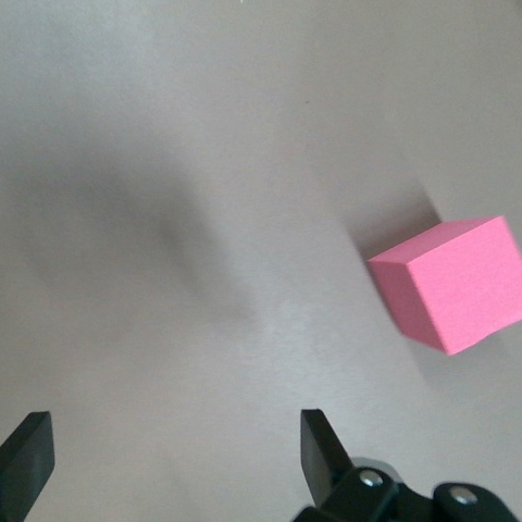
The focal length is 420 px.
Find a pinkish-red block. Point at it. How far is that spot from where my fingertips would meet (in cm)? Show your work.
Where the fingertips would meet: at (178, 415), depth ≈ 16.4 cm
Pinkish-red block: at (456, 283), depth ≈ 23.5 cm
Forward = object depth - fingertip depth = 23.5 - 16.4 = 7.1 cm
Right of the fingertips ≈ 15.1 cm
Down from the fingertips ≈ -4.8 cm
Distance = √(forward² + right² + down²) = √(7.1² + 15.1² + (-4.8)²) = 17.4 cm
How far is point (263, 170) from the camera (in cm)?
29.1
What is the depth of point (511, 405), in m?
0.297
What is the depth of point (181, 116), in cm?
28.9
